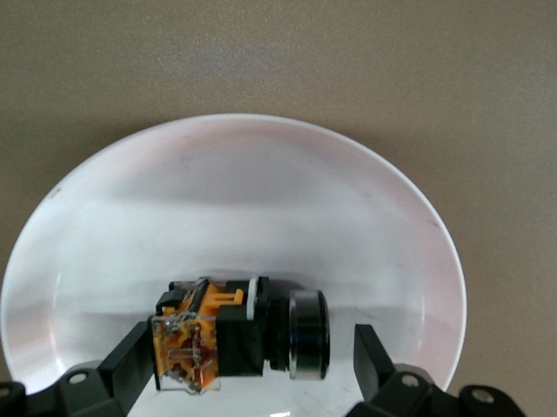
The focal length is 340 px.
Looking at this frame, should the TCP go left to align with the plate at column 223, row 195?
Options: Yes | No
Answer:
Yes
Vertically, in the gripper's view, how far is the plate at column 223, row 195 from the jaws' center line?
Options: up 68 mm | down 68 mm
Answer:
up 68 mm
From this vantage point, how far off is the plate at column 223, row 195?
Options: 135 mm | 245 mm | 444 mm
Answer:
135 mm
